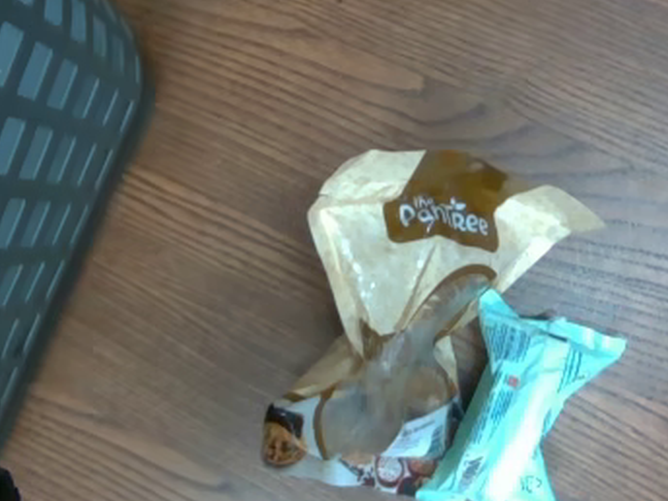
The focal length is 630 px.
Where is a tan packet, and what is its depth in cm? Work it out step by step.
Position in the image: (434, 230)
Endpoints: (282, 469), (489, 166)
Size in pixels = sqrt((489 - 282)^2 + (469 - 166)^2) = 367 px
Real size: about 18.6 cm
Depth = focal length * real size / size in pixels = 630 * 18.6 / 367 = 31.9 cm
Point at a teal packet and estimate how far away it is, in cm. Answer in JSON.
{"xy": [546, 352], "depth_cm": 33.4}
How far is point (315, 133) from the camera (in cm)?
39.4
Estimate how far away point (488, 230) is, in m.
0.33
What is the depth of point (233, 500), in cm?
41.0
